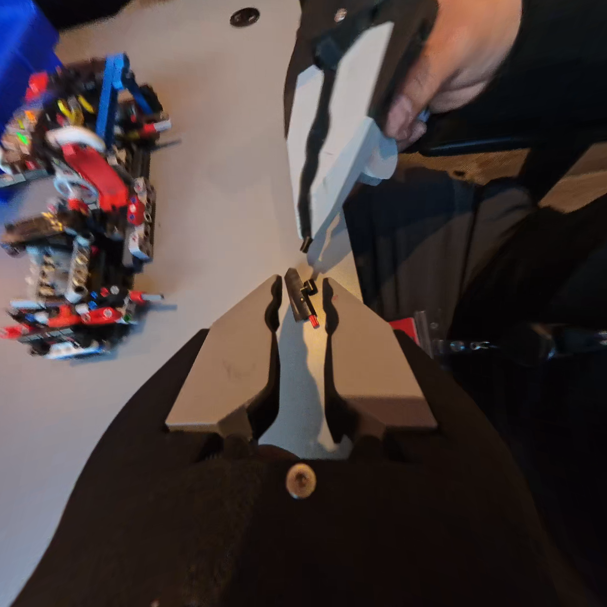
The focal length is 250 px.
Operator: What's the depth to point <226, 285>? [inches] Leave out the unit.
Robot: 7.6
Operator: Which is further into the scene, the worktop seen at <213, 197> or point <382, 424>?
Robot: worktop seen at <213, 197>
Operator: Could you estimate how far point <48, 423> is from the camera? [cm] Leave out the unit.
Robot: 18.3
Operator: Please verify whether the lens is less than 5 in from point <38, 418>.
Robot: nope
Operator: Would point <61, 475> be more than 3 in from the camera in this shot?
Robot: yep
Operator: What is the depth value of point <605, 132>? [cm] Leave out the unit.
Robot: 21.0
